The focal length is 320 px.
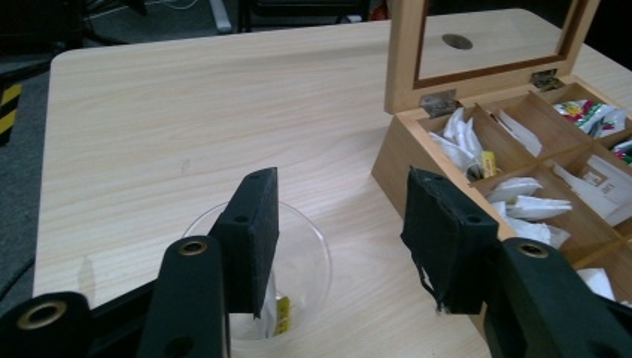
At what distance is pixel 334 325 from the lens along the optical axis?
22.4cm

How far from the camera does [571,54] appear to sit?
0.325 meters

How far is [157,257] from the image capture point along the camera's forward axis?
240 mm

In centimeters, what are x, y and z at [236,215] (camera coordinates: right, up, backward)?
(-1.9, -0.9, -7.7)

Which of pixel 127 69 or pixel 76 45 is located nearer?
pixel 127 69

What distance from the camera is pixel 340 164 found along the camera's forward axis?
318 millimetres

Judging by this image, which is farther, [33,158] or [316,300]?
[33,158]

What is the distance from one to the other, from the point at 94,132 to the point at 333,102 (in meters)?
0.248

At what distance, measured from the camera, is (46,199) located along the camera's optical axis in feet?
0.851

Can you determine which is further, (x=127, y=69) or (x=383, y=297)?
(x=127, y=69)

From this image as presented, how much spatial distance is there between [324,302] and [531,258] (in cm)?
18.6

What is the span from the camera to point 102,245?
24.1 centimetres

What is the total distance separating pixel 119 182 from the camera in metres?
0.276

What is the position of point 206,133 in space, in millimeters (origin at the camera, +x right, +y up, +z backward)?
(-110, 46, -325)

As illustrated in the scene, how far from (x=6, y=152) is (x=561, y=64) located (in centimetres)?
146.4

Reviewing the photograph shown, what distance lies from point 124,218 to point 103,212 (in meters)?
0.018

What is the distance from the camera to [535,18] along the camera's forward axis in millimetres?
293
